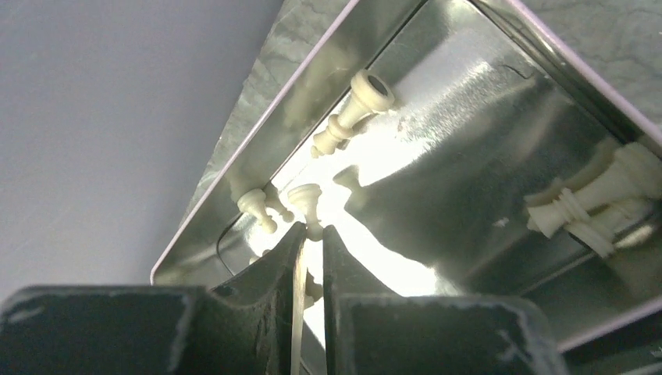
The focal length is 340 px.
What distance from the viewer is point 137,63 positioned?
15.8 centimetres

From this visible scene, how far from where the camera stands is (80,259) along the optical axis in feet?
0.695

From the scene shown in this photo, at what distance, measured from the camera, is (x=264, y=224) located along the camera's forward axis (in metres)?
0.176

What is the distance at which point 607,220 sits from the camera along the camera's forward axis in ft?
0.374

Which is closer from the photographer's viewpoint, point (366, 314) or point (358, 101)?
point (366, 314)

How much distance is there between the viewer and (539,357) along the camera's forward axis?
0.031 metres

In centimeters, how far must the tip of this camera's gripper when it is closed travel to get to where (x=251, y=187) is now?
4.7

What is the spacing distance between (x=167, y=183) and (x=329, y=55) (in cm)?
16.4

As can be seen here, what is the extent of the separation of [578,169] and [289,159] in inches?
4.97

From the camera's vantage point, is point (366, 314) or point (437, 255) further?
point (437, 255)

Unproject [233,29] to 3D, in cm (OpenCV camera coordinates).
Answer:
(-5.4, -8.9, 18.7)

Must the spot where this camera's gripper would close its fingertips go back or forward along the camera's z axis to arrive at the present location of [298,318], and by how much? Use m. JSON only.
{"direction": "back", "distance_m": 0.048}

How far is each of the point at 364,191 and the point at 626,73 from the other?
0.105 meters

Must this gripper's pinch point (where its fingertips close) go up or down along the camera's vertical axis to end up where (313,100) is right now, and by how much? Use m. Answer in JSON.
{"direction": "up", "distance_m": 0.055}

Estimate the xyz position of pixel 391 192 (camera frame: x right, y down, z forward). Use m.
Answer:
(0.029, 0.001, 0.157)

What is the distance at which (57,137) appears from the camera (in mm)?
152

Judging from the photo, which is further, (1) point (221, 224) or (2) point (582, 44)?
(1) point (221, 224)

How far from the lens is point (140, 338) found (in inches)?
1.24

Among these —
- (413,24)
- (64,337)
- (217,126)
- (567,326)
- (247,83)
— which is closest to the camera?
(64,337)

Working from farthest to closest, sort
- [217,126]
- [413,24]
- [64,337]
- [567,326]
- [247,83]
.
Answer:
1. [217,126]
2. [247,83]
3. [413,24]
4. [567,326]
5. [64,337]

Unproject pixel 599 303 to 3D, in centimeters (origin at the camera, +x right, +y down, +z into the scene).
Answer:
(8.0, 3.4, 9.9)

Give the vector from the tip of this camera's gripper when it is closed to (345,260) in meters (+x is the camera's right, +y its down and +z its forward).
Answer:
(0.011, 0.003, -0.050)

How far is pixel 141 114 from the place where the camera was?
0.586 feet

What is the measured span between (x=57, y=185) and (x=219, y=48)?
0.360 feet

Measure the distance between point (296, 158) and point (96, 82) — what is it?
96 millimetres

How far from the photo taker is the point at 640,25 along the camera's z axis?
110 mm

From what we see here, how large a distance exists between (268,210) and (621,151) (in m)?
0.153
